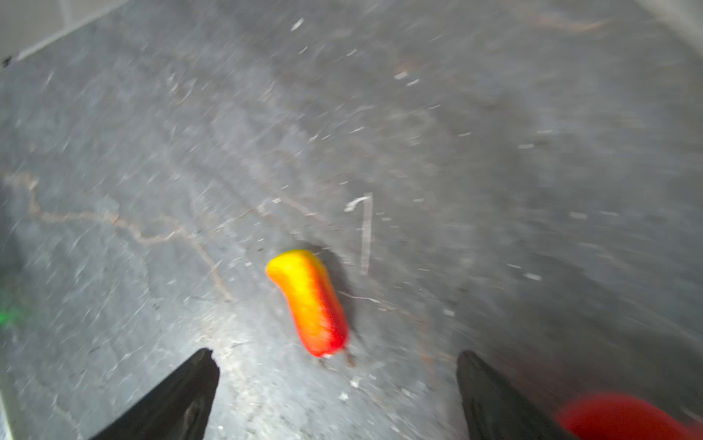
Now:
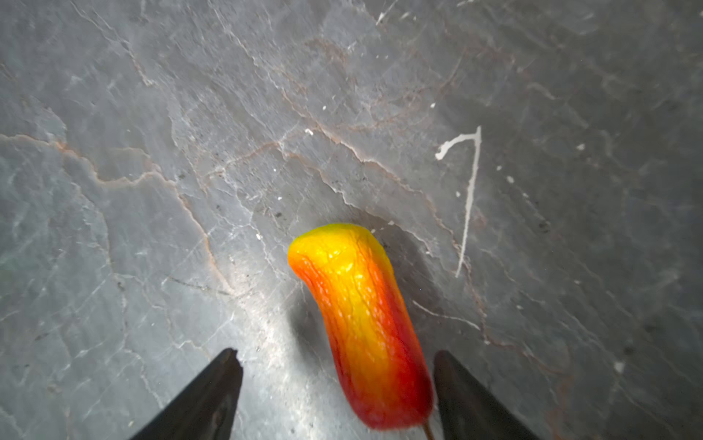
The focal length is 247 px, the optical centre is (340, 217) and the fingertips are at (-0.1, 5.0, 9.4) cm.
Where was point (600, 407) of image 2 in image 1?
[443, 337]
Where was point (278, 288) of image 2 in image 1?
[261, 293]
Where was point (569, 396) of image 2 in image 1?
[428, 333]
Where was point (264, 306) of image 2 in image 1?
[253, 306]
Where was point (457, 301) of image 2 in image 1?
[364, 288]
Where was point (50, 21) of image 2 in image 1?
[108, 142]
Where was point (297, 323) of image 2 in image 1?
[275, 314]
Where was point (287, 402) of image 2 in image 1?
[270, 365]
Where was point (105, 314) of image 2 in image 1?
[144, 327]
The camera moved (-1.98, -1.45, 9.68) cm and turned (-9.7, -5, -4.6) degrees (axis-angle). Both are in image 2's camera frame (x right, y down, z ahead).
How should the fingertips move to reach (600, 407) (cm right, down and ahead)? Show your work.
Match in image 1: (443, 337)
Lens distortion: small
Corrected for the turn = (443, 337) rotated by (9.7, 5, 4.6) degrees = (453, 301)
Shift in x = 453 − 600 = -147 px
Pixels from centre = 453 − 340 = 113 px
Depth = (focal length × move right − pixels from centre × move ahead) / shift = (247 × (-1.98) − 113 × 9.68) / (-147) = (-489.06 − 1093.84) / (-147) = -1582.9 / (-147) = 10.8 cm
Right of the camera ≈ 11.4 cm
Down from the camera ≈ 7.8 cm
From the fingertips = (right, down, depth) − fingertips = (11.4, 7.8, 10.8) − (-0.1, 5.0, 9.4) = (11.5, 2.8, 1.4) cm
Between the fingers? no
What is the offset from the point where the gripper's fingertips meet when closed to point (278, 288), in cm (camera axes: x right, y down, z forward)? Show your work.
Match in image 1: (261, 293)
Lens distortion: small, but non-square pixels can throw off triangulation
Estimated depth ≈ 12.8 cm
Right of the camera ≈ -3.2 cm
Down from the camera ≈ 3.4 cm
From the fingertips = (right, down, depth) − fingertips = (-3.2, 3.4, 12.8) − (-0.1, 5.0, 9.4) = (-3.1, -1.6, 3.4) cm
Between the fingers? no
